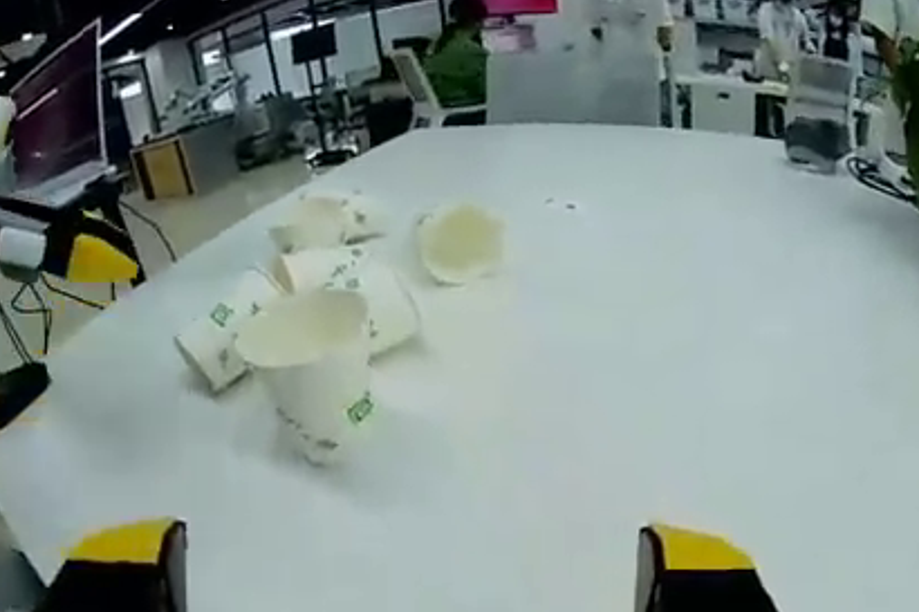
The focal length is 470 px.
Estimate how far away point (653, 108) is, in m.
0.934
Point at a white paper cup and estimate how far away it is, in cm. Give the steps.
Position in the image: (458, 240)
Edges: (418, 244), (503, 244)
Size in pixels = 503 - 418 = 85 px
True size ≈ 7.7 cm
Depth = focal length × true size / size in pixels = 470 × 7.7 / 85 = 42.6 cm
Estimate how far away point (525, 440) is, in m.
0.258
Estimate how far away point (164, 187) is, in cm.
456.3
